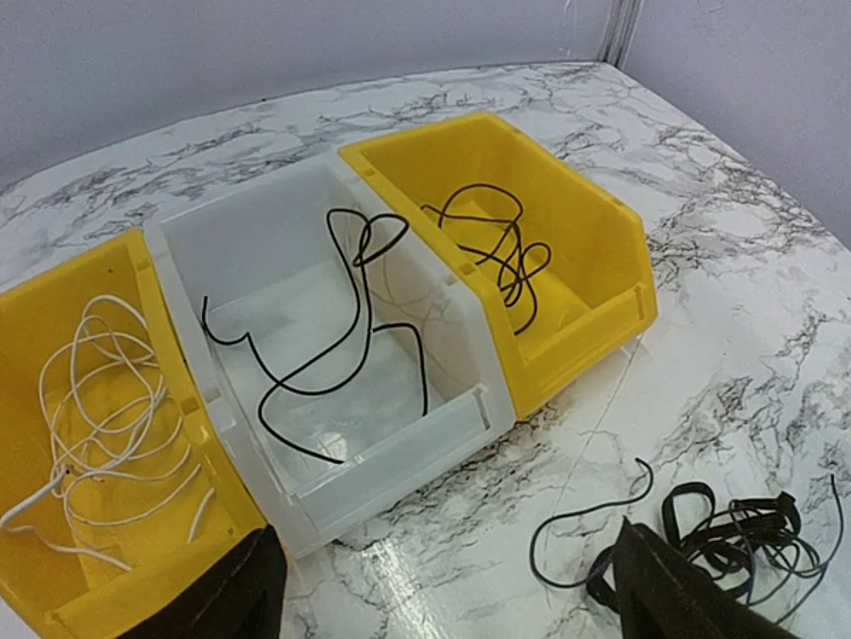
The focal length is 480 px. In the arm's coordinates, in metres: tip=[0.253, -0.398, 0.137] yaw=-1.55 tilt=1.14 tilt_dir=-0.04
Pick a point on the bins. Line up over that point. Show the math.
Bins: pixel (393, 477)
Where the gripper would land: (420, 606)
Gap right in the picture: about -0.013 m
Gap up in the picture: about 0.051 m
Picture right, in the arm's axes = (cos(yaw), sin(yaw)) = (cos(-1.55), sin(-1.55)) = (0.021, -1.000)
Picture up, in the arm's axes = (-sin(yaw), cos(yaw)) = (1.000, 0.021)
Move = gap right * picture right + gap up * picture up = -0.013 * (0.021, -1.000) + 0.051 * (1.000, 0.021) = (0.051, 0.014) m
New position = tip + move = (0.253, -0.398) + (0.051, 0.014) = (0.304, -0.384) m
Length of the move = sqrt(0.051^2 + 0.014^2) = 0.053 m
Already lined up (within 0.02 m)? 0.053 >= 0.02, so no
